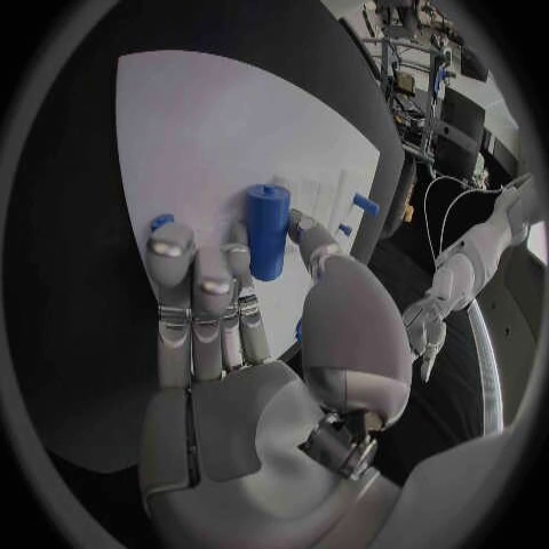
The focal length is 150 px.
The real-world width of the stubby blue plastic cylinder at column 268, row 206 is close to 0.028 m.
From where the picture was taken, the stubby blue plastic cylinder at column 268, row 206 is about 0.098 m away.
